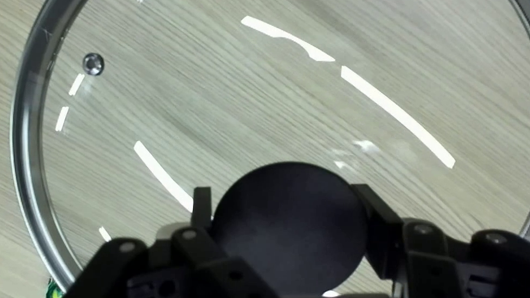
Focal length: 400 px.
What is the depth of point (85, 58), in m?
0.33
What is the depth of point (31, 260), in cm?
44.4
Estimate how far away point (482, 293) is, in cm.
11.6
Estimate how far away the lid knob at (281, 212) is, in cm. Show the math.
Physical size ≈ 5.2 cm
Edges: (239, 179), (354, 271)
Size in the image = √((354 − 239)² + (271 − 179)²) = 147 px
Distance from the camera = focal length × physical size / size in the image = 400 × 5.2 / 147 = 14.1 cm
